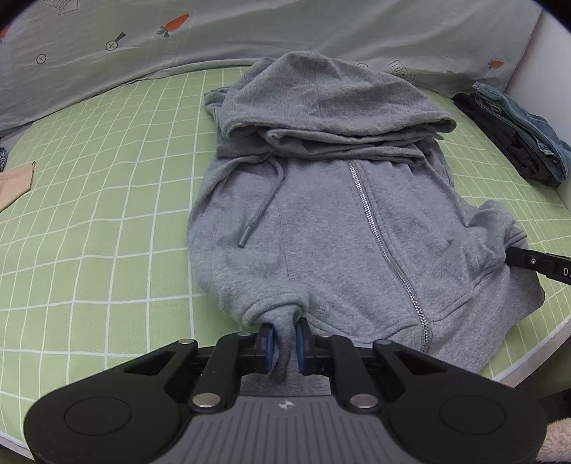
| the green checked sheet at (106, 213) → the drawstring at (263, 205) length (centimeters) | 17.4 |
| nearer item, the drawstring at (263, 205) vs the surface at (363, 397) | surface at (363, 397) |
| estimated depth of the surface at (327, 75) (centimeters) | 30.6 |
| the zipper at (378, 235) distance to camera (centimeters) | 24.7 |
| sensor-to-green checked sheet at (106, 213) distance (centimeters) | 24.0 |
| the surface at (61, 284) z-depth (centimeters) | 19.3 |
